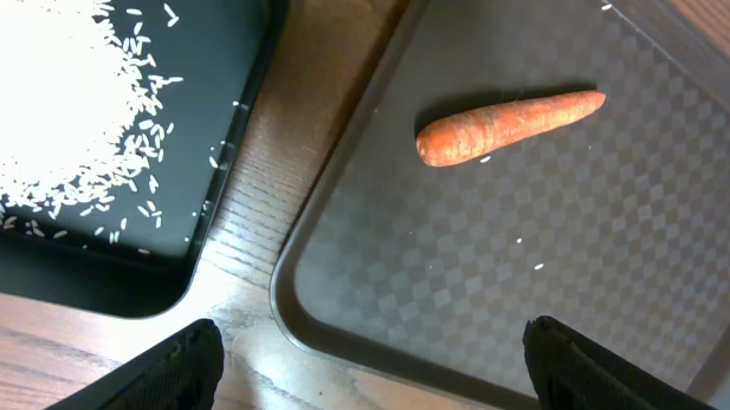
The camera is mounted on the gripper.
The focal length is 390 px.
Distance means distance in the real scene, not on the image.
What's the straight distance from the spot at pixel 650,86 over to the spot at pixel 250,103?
Roughly 27.1 centimeters in a straight line.
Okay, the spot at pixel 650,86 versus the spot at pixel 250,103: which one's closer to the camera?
Pretty sure it's the spot at pixel 250,103.
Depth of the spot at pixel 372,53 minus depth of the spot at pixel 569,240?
My estimate is -5.8 centimeters.
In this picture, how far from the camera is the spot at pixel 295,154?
About 22.5 centimeters from the camera.
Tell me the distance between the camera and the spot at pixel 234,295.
It's about 23.7 centimeters away.
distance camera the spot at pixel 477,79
23.6 centimeters from the camera.
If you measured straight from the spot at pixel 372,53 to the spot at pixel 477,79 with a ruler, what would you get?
6.8 centimeters or so.
